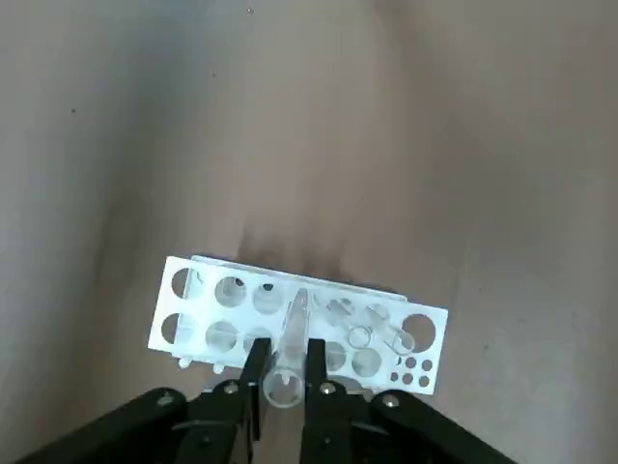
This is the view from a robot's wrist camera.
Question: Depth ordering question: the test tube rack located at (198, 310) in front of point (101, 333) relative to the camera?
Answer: yes

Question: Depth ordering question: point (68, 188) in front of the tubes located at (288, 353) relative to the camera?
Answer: no

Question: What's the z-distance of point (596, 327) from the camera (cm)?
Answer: 41.8cm

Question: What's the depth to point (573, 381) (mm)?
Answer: 413mm

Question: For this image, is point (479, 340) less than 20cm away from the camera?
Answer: no

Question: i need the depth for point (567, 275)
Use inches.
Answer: 16.4in

